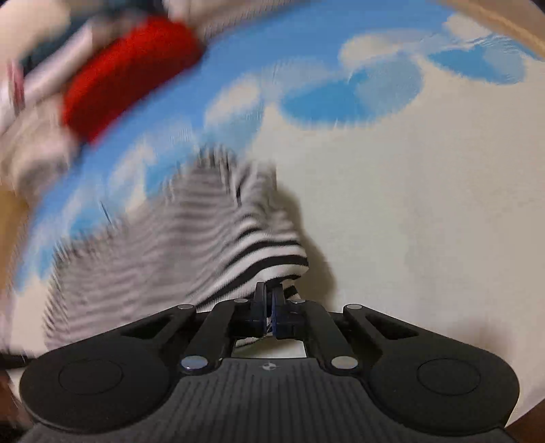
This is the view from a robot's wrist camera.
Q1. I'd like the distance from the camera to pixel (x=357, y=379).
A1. Looks like 52 mm.

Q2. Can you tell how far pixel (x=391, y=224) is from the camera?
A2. It's 231 mm away.

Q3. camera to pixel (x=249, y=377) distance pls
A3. Roughly 52 mm.

